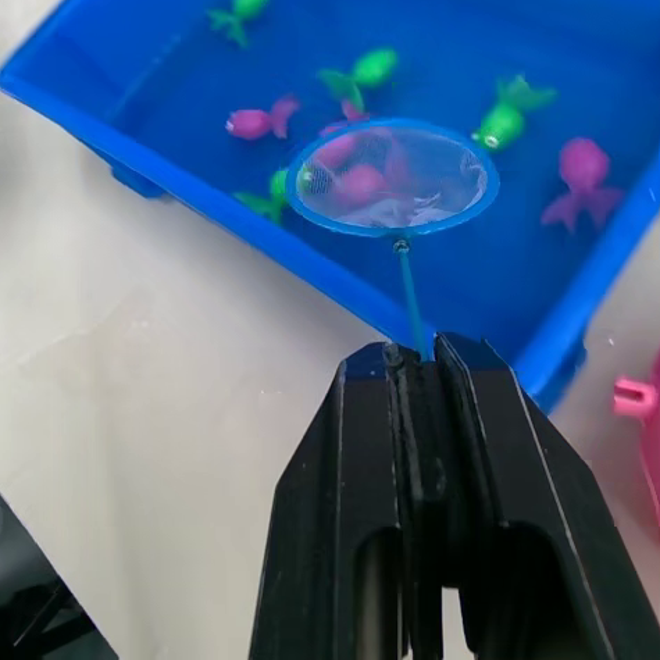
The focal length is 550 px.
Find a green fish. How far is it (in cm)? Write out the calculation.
Position in the image: (374, 68)
Endpoints: (336, 98), (373, 50)
Size in the image = √((373 - 336)² + (98 - 50)²) = 61 px
Real size ≈ 3.0 cm
Depth = focal length · real size / size in the image = 550 · 3.0 / 61 = 27.0 cm
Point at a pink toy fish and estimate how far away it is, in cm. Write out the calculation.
Position in the image: (250, 124)
Endpoints: (230, 134), (291, 115)
Size in the image = √((291 - 230)² + (134 - 115)²) = 64 px
Real size ≈ 3.4 cm
Depth = focal length · real size / size in the image = 550 · 3.4 / 64 = 29.2 cm
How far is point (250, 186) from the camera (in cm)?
28.4
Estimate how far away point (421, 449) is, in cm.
6.6
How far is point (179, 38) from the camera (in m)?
0.311
